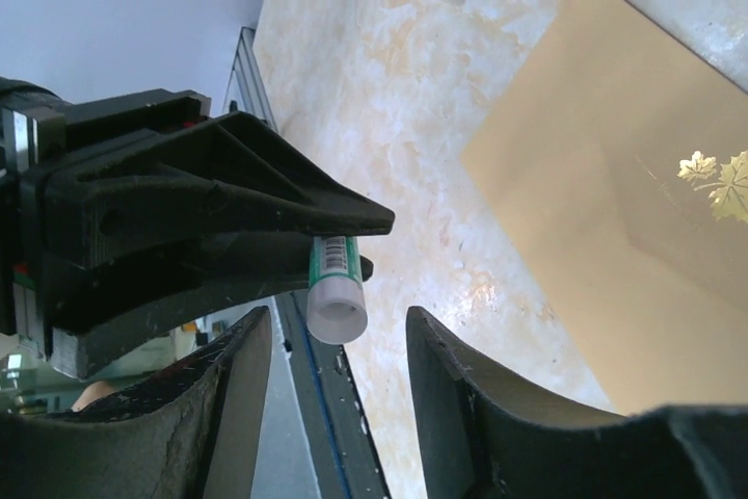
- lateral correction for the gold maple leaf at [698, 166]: Right.
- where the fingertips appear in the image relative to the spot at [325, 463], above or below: Above.
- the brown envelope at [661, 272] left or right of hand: Right.
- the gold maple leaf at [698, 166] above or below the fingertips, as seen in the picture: Above.
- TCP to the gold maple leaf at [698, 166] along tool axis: 4.7 cm.
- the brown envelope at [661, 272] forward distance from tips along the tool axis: 2.5 cm.
